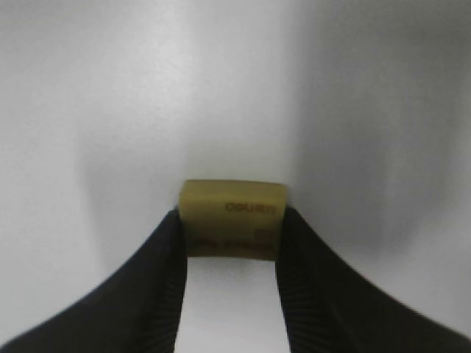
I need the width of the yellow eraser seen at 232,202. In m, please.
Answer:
about 0.030 m
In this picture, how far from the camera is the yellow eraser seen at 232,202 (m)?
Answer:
about 0.105 m
